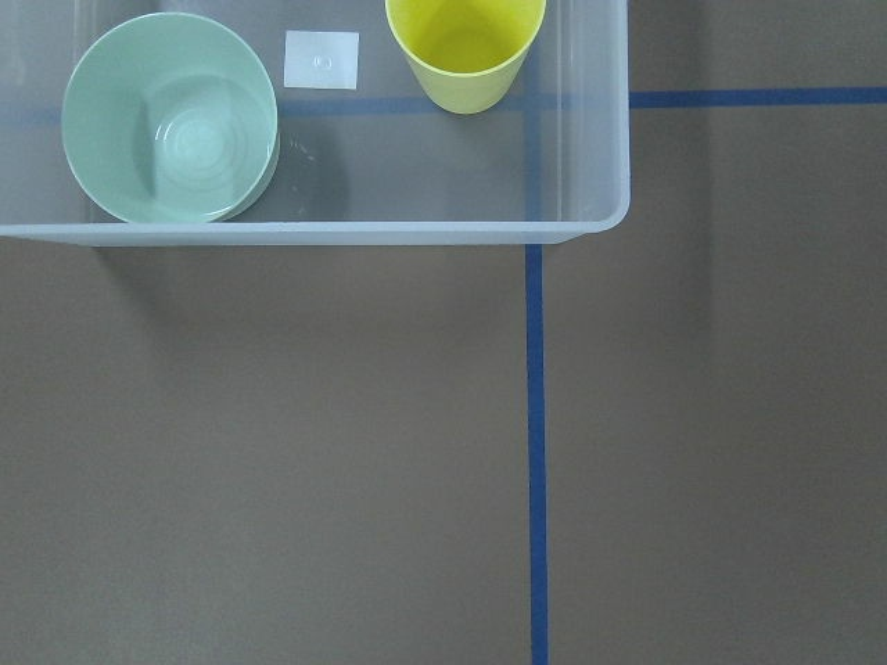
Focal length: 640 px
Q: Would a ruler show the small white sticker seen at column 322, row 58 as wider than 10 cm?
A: no
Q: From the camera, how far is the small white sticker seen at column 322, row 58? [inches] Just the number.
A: 15.4
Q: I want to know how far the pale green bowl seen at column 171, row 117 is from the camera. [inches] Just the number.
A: 15.4
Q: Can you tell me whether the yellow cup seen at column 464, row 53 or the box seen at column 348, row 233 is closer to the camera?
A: box
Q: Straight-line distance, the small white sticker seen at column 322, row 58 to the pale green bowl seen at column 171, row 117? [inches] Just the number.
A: 3.9
